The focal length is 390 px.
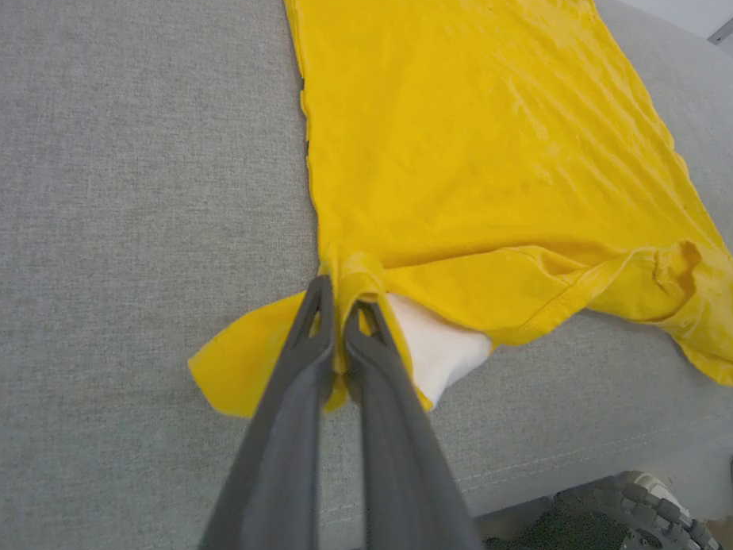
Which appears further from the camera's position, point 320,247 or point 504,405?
point 504,405

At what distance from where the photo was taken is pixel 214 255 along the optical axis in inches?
7.21

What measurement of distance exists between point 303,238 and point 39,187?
0.409ft

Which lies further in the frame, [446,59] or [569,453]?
[446,59]

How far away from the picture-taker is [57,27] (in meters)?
0.184

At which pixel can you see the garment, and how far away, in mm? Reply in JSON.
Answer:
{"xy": [494, 147], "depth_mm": 278}

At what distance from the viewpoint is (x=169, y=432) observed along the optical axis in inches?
6.27

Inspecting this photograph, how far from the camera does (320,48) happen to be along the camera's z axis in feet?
0.794

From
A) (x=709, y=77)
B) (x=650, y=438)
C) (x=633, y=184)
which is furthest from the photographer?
(x=709, y=77)

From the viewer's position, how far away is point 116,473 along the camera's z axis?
0.148m

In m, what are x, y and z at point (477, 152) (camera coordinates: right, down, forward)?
(0.074, -0.083, 0.270)

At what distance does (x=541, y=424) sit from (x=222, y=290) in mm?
194

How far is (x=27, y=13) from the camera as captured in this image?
181mm

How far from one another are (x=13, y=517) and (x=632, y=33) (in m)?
0.646

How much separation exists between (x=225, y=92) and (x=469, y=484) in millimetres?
246

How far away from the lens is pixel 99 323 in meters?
0.157

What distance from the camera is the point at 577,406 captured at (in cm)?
25.0

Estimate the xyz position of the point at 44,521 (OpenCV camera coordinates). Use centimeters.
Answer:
(-12.1, 9.4, 13.4)
